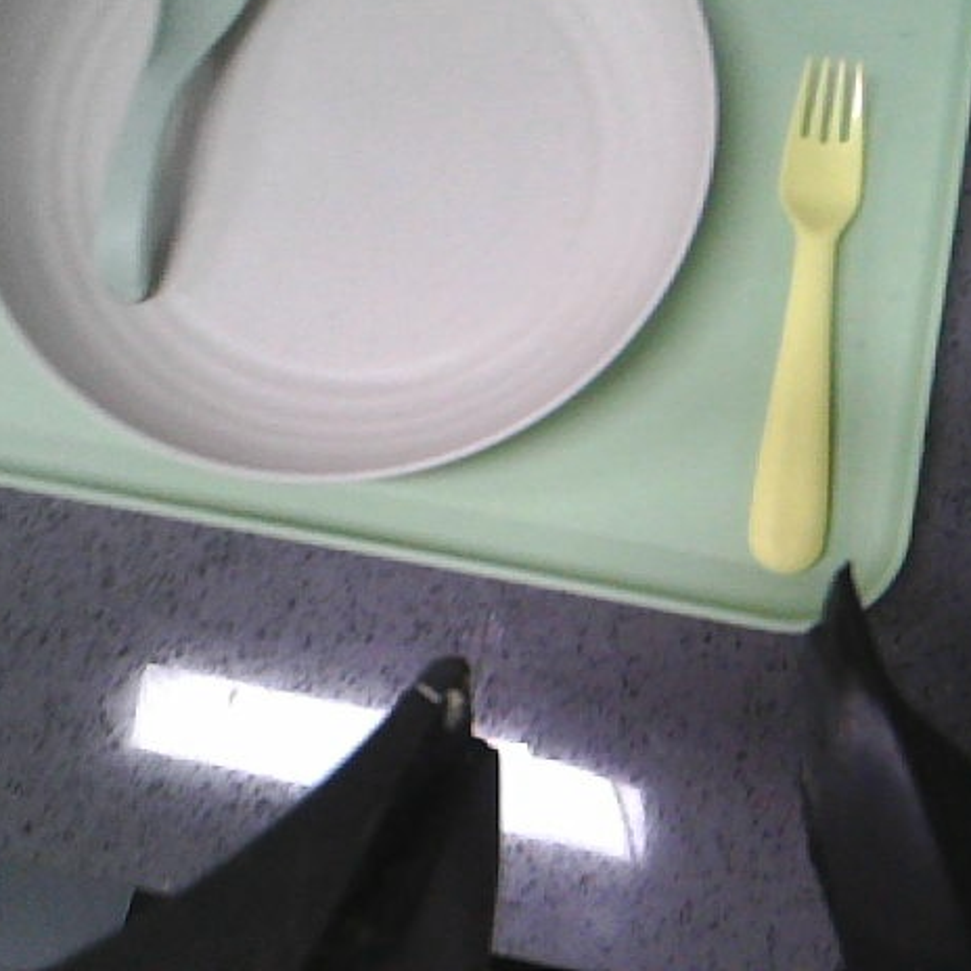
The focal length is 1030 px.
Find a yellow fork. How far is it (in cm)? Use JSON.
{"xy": [823, 155], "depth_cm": 32.2}
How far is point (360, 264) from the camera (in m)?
0.326
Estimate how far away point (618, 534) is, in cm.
30.7
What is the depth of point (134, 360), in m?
0.315
